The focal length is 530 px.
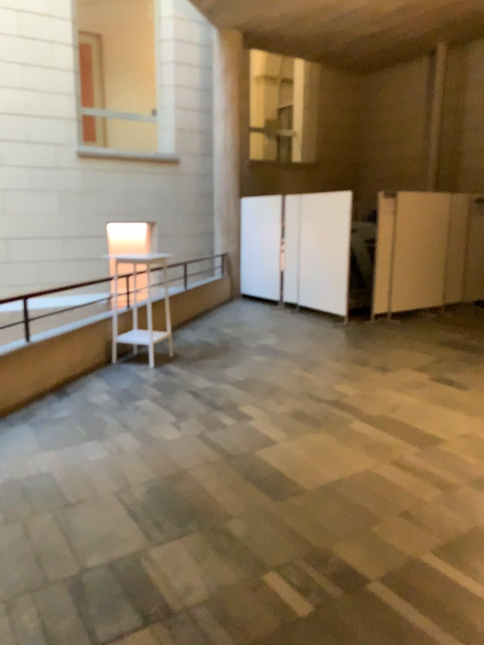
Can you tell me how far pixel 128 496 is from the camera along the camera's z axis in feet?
9.86

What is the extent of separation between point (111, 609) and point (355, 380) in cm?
331

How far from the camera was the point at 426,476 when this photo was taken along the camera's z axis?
3266 mm

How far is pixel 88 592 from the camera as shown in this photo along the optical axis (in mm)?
2258

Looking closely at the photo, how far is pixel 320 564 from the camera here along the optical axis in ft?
8.05

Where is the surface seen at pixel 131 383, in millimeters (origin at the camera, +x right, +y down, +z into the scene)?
(-1029, 633, 4926)

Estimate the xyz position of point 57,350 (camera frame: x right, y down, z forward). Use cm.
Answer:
(-166, 32, 478)

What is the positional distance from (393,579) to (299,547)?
455 millimetres

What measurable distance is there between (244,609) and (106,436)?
76.4 inches

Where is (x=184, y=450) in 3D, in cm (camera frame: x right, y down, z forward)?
(-39, 92, 358)

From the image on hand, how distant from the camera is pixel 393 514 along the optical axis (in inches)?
112

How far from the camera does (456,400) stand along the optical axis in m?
4.51

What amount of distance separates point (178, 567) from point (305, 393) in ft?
8.04

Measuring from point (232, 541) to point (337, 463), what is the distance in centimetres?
106

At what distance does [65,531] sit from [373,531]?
1.57 metres

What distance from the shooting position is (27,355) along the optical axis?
4504 mm

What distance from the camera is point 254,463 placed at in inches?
134

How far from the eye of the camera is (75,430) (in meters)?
3.88
